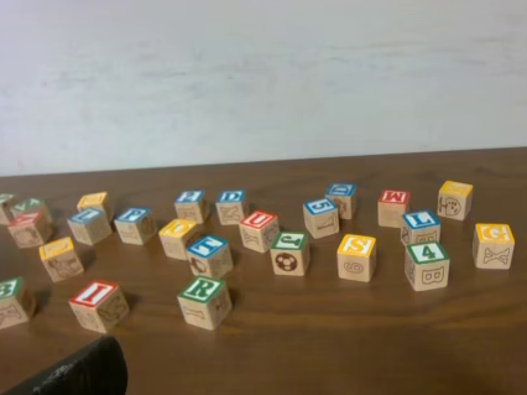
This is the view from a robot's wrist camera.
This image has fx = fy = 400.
grip width for the block at (99, 305) (inches): 1.8
